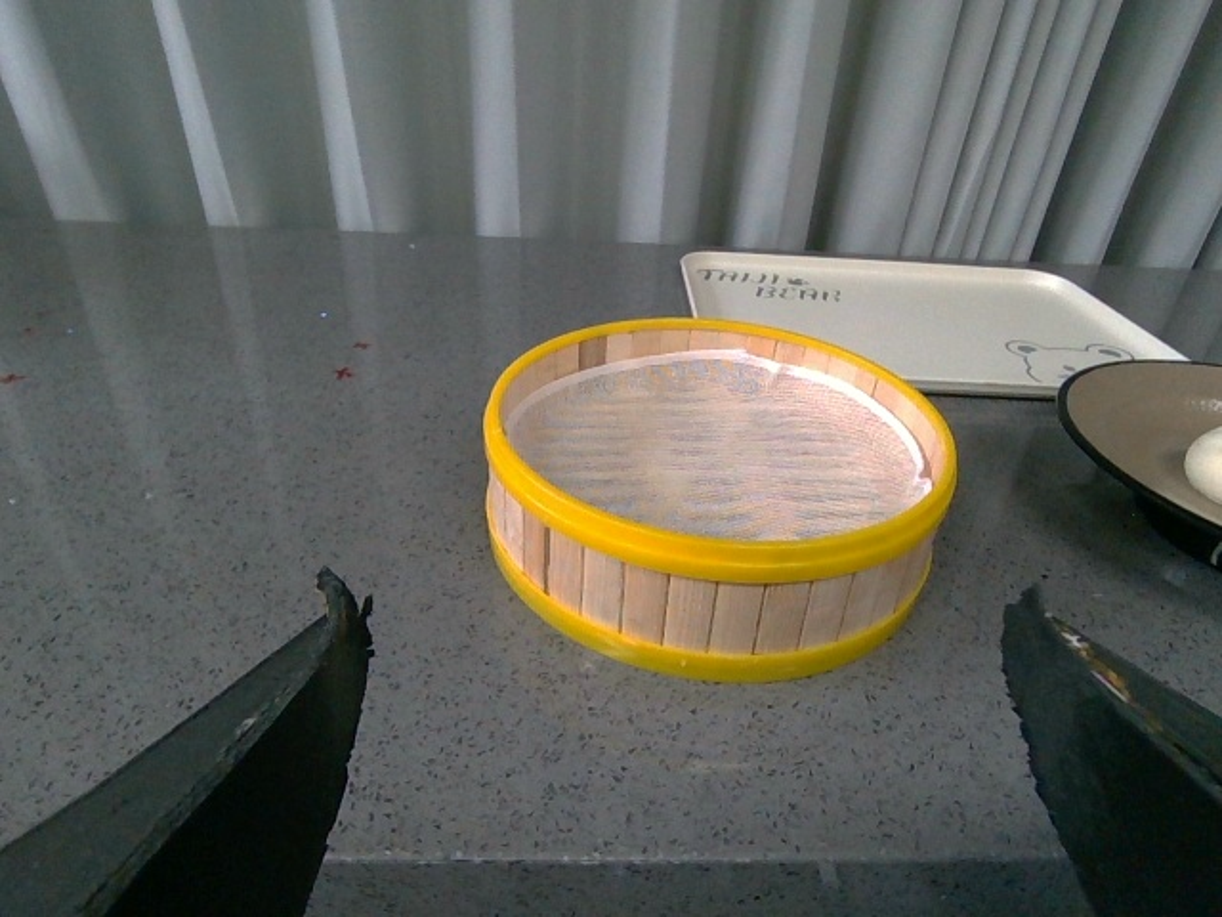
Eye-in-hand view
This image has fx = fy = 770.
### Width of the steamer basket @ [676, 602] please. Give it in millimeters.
184 mm

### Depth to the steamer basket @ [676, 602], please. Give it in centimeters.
28.2 cm

